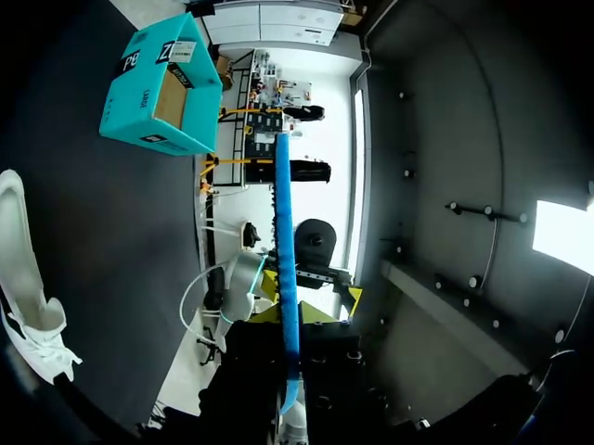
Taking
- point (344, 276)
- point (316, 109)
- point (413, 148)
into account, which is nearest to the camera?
point (344, 276)

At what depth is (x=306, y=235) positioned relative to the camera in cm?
30.8

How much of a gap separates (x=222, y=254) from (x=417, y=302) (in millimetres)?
3108

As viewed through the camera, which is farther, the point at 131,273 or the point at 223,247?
the point at 223,247

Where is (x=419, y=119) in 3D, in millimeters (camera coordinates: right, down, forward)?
(1985, -1737, 2318)

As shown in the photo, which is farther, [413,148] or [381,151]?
[381,151]

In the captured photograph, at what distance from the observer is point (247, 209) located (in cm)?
315.2

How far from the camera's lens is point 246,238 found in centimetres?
285.1

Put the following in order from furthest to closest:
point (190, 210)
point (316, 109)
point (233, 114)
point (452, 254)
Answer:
1. point (233, 114)
2. point (316, 109)
3. point (452, 254)
4. point (190, 210)

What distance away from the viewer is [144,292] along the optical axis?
402mm

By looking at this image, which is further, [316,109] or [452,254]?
[316,109]

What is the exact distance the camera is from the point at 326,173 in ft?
7.489

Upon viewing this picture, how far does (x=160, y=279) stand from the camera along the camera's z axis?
50.0 cm

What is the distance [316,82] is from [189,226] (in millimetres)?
3529

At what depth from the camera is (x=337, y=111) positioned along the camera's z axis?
10.071 ft

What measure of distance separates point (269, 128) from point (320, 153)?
1031 mm

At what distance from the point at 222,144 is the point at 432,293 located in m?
3.752

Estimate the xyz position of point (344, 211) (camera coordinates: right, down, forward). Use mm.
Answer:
(888, -279, 3417)

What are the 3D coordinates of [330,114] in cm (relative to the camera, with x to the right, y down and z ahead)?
(64.3, -202.8, 305.9)

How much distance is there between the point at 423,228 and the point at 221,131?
3.600 m

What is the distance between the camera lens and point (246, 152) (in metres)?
2.552

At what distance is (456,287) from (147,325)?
2.789 m

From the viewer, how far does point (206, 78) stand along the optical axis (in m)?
0.480
